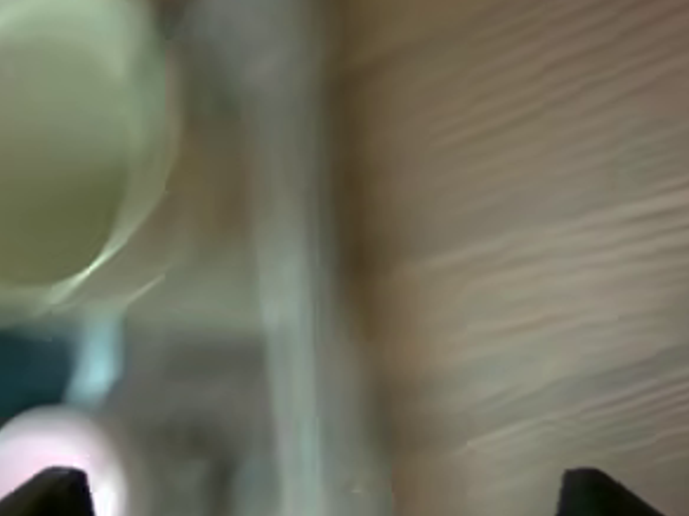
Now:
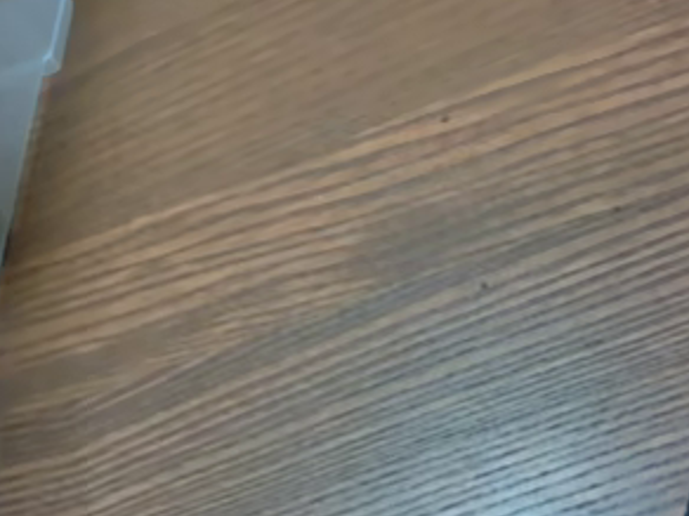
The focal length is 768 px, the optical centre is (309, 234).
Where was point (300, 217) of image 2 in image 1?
[621, 260]
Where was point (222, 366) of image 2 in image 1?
[574, 387]
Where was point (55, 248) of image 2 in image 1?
[396, 262]
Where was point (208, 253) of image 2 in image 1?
[542, 284]
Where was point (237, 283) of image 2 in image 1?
[573, 316]
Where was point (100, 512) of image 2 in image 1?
[497, 488]
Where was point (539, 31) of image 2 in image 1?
out of view
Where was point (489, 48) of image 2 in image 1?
out of view
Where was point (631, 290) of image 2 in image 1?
out of view
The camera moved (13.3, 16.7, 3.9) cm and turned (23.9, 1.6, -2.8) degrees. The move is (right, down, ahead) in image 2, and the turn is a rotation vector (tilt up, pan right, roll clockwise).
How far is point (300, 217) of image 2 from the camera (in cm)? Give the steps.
Match in image 1: (621, 260)
Lens distortion: small
Corrected for the turn = (621, 260) rotated by (-23.9, -1.6, 2.8) degrees = (620, 621)
Disparity in y = 621 − 217 = 404 px
Pixels from centre = 621 − 234 = 387 px
Depth = (focal length × move down − pixels from centre × move ahead) / disparity = (768 × 16.7 − 387 × 3.9) / 404 = (12825.6 − 1509.3) / 404 = 11316.3 / 404 = 28.0 cm
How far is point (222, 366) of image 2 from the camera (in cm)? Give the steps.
Match in image 1: (574, 387)
Lens distortion: small
Corrected for the turn = (574, 387) rotated by (-23.9, -1.6, 2.8) degrees = (583, 787)
Disparity in y = 787 − 366 = 421 px
Pixels from centre = 787 − 234 = 553 px
Depth = (focal length × move down − pixels from centre × move ahead) / disparity = (768 × 16.7 − 553 × 3.9) / 421 = (12825.6 − 2156.7) / 421 = 10668.9 / 421 = 25.3 cm
